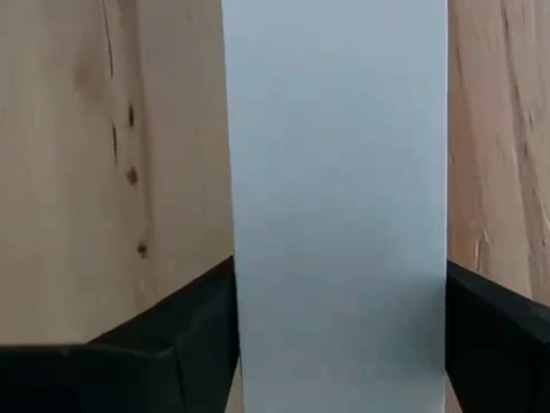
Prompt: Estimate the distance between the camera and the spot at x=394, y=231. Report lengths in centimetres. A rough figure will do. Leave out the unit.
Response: 8

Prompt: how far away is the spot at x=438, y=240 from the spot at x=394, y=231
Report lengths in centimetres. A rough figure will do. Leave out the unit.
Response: 1

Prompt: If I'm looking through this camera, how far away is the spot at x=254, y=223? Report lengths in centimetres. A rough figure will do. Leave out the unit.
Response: 8

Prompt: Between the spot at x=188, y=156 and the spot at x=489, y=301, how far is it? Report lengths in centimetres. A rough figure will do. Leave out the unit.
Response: 11

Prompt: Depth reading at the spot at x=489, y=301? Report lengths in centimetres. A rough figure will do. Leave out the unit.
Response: 7

